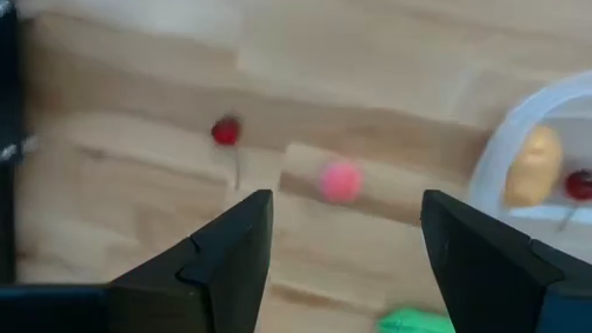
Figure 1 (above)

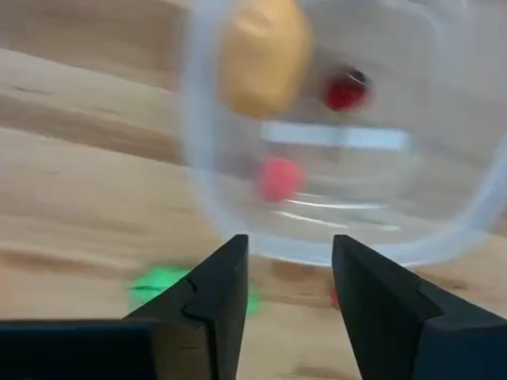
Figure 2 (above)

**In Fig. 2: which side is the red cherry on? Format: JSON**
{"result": "right"}

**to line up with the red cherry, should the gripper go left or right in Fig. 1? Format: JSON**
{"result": "right"}

